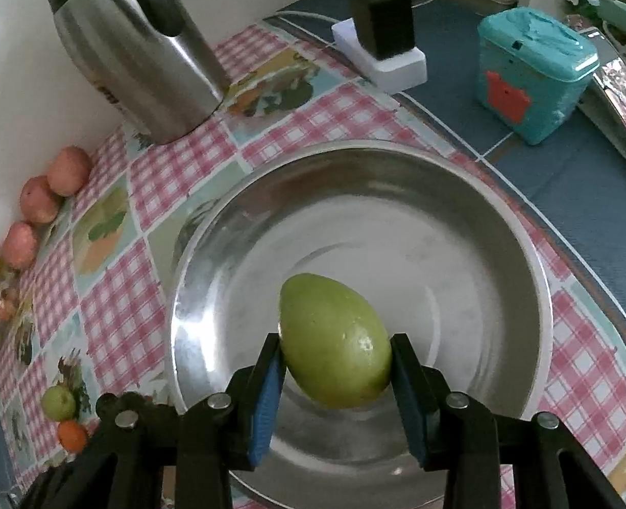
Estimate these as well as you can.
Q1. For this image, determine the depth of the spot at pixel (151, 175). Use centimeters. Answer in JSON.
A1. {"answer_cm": 30.2}

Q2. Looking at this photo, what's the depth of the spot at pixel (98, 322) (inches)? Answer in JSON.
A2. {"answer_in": 10.2}

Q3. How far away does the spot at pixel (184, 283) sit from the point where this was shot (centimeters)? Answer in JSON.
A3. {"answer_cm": 20.2}

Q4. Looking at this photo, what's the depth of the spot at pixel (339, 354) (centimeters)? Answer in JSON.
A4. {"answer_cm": 9.6}

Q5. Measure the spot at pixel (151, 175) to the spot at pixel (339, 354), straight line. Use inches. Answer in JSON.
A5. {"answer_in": 11.8}

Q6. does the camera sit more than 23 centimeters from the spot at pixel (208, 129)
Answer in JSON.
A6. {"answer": true}

